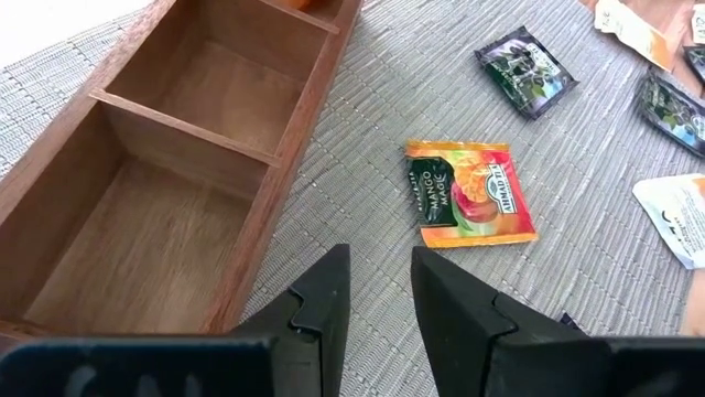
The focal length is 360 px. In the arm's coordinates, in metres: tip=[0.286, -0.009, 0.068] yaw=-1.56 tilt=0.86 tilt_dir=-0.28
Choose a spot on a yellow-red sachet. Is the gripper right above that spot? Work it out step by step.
Yellow-red sachet: at (468, 193)
Going straight down, the gripper lands at: (334, 302)
Offset right in the picture: about 0.075 m
Offset up in the picture: about 0.064 m
Picture right, in the arm's axes = (cos(yaw), sin(yaw)) = (cos(-1.56), sin(-1.56)) = (0.011, -1.000)
Picture up, in the arm's axes = (-sin(yaw), cos(yaw)) = (1.000, 0.011)
Move = offset right * picture right + offset up * picture up = 0.075 * (0.011, -1.000) + 0.064 * (1.000, 0.011) = (0.065, -0.074) m
New position = tip + move = (0.286, -0.009) + (0.065, -0.074) = (0.351, -0.083) m
Length of the move = sqrt(0.065^2 + (-0.074)^2) = 0.098 m
Lined up (within 0.02 m)? 0.098 >= 0.02, so no
